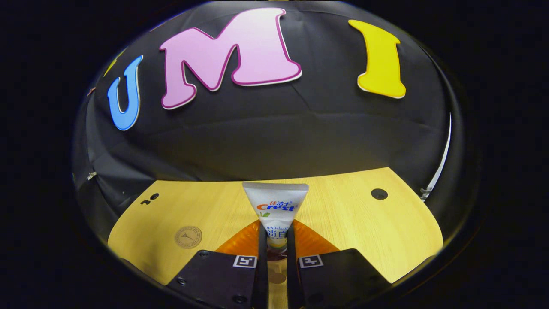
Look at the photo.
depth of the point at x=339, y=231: 24.8 centimetres
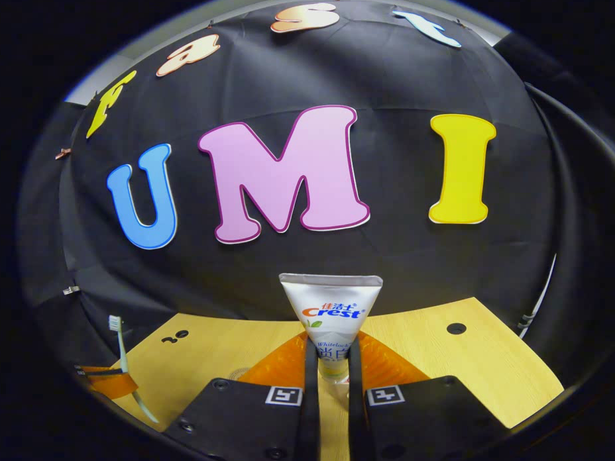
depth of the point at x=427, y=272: 49.1 centimetres
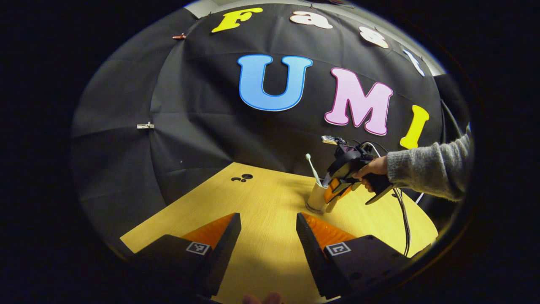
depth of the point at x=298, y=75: 48.0 centimetres
